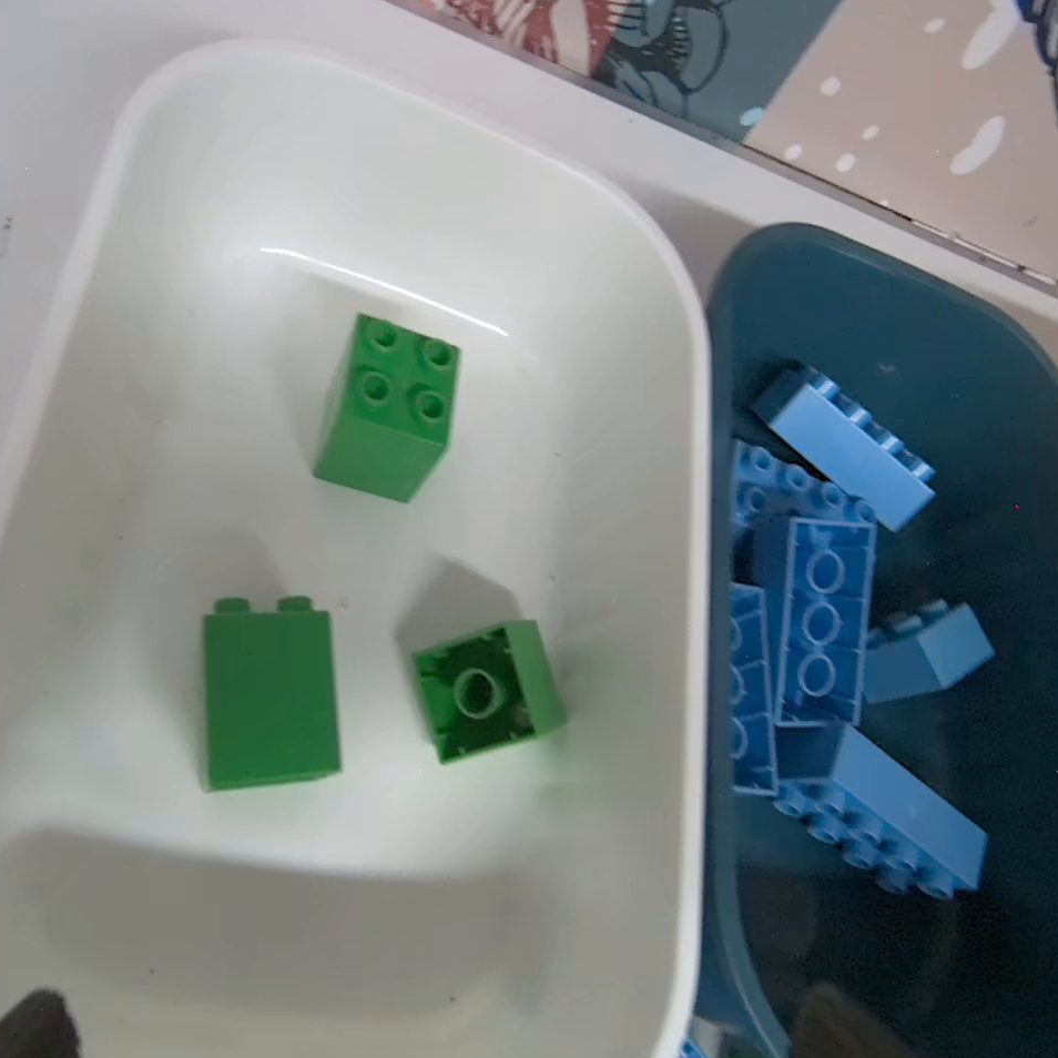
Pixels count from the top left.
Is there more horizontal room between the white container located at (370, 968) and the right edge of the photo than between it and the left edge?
yes
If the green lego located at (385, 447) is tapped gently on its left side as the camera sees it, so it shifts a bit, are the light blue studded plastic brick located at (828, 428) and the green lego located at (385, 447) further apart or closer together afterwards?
closer together
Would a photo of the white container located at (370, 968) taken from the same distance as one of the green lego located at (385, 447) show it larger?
yes
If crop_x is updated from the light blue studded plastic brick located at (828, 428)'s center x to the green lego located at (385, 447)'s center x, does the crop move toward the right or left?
left
